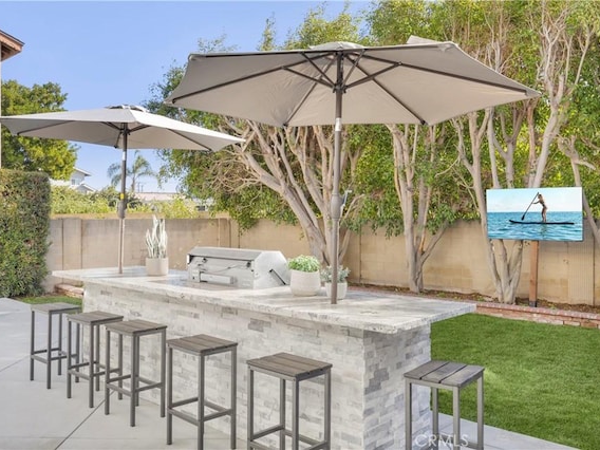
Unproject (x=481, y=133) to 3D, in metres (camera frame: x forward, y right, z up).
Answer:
(7.93, 2.72, 1.37)

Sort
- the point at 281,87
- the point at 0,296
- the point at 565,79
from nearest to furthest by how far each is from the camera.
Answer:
the point at 281,87 < the point at 565,79 < the point at 0,296

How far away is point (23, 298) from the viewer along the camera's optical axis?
8.96m

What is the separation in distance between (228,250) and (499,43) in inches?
231

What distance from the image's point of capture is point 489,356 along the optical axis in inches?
211

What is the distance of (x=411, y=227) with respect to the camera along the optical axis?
898 centimetres

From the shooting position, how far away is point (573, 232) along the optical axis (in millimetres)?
7214

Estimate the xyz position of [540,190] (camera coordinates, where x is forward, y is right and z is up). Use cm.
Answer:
(736, 335, 48)

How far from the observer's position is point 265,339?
3290 millimetres

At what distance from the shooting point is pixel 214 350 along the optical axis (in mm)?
3153

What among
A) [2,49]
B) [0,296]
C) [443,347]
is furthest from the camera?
[2,49]

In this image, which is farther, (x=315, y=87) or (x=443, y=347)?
(x=443, y=347)

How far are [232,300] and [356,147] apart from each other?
23.2ft

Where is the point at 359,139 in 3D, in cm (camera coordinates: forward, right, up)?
(914, 104, 148)

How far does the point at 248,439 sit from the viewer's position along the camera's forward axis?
2.79 meters

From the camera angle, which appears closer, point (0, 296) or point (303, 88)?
point (303, 88)

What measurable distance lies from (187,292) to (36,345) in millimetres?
3063

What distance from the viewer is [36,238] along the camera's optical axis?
9224 mm

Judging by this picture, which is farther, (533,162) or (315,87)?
(533,162)

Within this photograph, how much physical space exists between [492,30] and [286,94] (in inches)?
199

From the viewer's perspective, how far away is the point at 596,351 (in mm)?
5592

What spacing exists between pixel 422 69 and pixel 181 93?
1.55 m

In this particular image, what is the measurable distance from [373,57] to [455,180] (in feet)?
19.3
